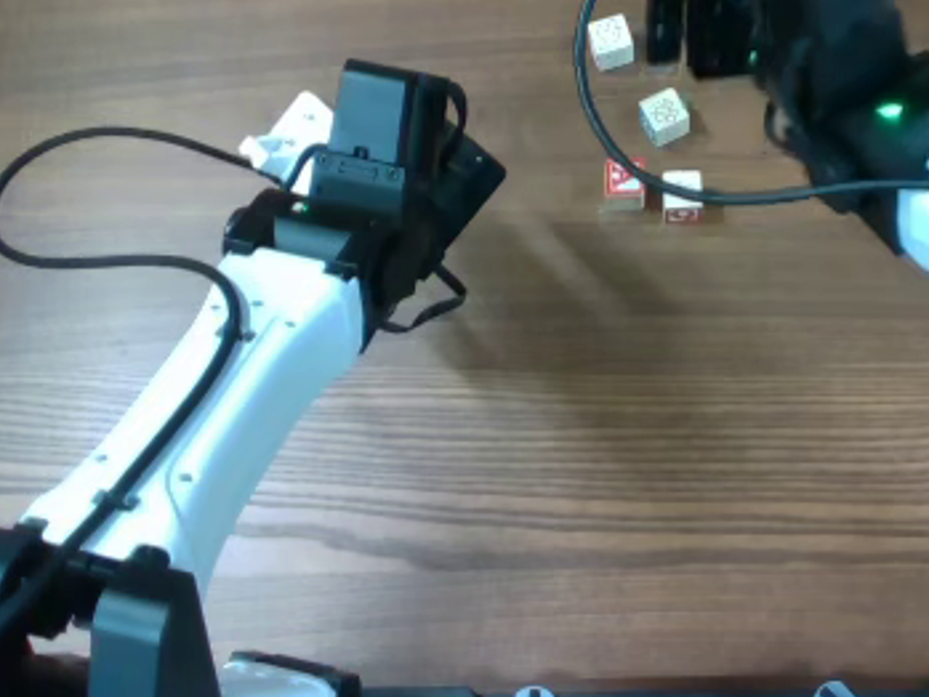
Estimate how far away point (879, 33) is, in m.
0.579
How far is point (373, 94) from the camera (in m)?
0.632
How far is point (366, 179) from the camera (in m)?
0.638
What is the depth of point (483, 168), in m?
0.783
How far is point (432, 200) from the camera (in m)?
0.764
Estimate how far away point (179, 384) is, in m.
0.498
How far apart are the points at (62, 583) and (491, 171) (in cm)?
40.1
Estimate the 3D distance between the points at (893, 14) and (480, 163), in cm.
30.7
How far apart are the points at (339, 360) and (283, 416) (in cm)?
5.0
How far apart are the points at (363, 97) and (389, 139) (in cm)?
2.6
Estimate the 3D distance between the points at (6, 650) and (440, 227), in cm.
37.0
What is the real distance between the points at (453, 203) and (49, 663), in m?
0.373
